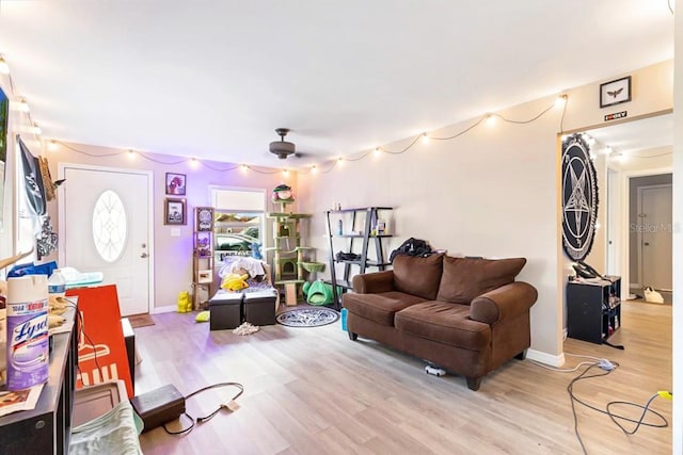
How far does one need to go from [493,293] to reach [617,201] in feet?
12.8

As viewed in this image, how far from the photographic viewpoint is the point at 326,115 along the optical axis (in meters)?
3.32

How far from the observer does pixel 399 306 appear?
9.93 feet

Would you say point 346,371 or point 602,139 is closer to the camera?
point 346,371

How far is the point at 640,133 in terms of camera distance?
151 inches

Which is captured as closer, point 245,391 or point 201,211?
point 245,391

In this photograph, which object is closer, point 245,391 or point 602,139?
point 245,391

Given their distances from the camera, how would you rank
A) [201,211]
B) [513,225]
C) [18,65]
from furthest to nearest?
[201,211]
[513,225]
[18,65]

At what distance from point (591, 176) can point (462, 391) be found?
3.28m

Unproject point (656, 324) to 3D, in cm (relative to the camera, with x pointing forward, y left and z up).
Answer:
(387, -382, -118)

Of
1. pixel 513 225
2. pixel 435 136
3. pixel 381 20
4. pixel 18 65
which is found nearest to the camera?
pixel 381 20

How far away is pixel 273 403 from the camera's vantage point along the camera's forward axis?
2277mm

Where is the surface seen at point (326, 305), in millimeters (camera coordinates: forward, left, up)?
(5023, 243, -1226)

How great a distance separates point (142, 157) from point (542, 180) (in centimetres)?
508

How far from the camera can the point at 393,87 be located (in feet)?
8.84

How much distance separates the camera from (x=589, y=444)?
1818 millimetres

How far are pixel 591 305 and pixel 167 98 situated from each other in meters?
4.67

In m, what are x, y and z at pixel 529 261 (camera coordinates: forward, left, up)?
(2.98, -1.76, -0.32)

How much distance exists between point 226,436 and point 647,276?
267 inches

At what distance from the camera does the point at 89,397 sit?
5.36 feet

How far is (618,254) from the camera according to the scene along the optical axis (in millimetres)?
4840

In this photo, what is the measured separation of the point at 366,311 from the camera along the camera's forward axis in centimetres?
322

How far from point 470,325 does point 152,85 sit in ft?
10.3
